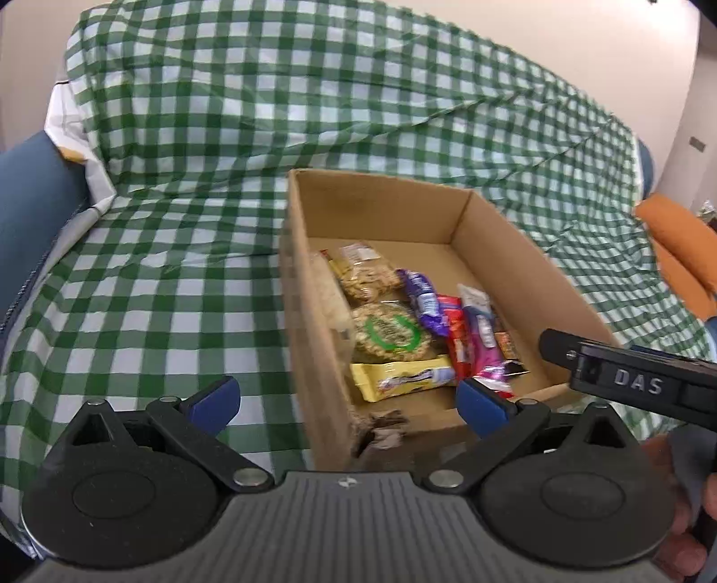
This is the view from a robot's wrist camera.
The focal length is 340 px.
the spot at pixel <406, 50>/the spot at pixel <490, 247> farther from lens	The spot at pixel <406, 50>
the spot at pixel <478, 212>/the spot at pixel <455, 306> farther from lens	The spot at pixel <478, 212>
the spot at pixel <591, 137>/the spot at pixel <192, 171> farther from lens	The spot at pixel <591, 137>
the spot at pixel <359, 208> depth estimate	18 in
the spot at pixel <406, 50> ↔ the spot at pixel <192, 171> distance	20 in
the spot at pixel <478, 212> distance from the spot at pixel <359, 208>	7 in
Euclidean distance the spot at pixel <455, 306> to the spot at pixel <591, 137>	37 in
